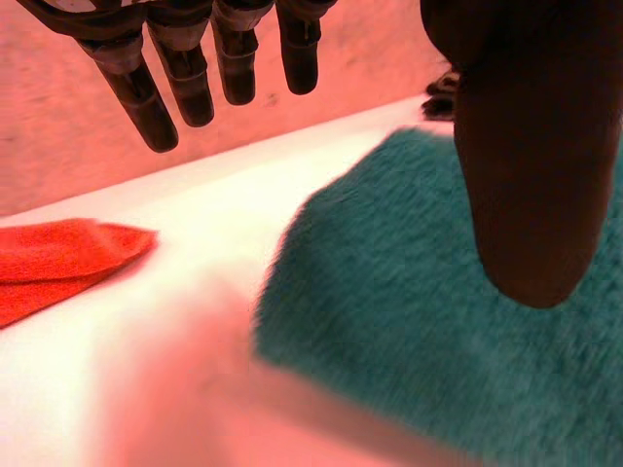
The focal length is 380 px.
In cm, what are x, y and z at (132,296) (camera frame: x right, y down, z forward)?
(-13.1, 4.4, 27.8)

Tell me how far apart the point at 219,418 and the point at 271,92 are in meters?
0.657

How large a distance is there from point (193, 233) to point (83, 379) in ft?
0.599

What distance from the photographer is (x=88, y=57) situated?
0.545m

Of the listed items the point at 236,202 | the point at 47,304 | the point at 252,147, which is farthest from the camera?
the point at 252,147

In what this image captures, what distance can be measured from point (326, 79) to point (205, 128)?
0.278 m

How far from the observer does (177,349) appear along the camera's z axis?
21.9 cm

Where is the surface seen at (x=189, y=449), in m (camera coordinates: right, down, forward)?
(-0.052, 0.091, 0.161)

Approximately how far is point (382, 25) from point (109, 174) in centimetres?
63.5

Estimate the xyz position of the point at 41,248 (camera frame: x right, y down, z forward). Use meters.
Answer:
(-0.206, 0.009, 0.288)

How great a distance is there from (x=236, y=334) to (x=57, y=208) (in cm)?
46.0

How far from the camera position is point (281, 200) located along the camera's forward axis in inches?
16.20

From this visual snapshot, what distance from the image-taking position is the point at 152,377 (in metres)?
0.202

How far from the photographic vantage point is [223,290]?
269mm

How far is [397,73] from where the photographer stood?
89.1cm

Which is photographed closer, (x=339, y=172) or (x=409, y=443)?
(x=409, y=443)

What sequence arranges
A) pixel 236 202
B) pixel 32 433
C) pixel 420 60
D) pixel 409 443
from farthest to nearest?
pixel 420 60, pixel 236 202, pixel 32 433, pixel 409 443

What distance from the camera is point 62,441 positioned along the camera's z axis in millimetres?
174

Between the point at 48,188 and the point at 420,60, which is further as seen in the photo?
the point at 420,60

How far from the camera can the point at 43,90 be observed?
0.526 metres

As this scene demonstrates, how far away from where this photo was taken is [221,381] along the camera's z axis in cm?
19.3

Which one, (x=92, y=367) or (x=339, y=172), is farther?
(x=339, y=172)

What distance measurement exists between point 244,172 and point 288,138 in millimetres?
203
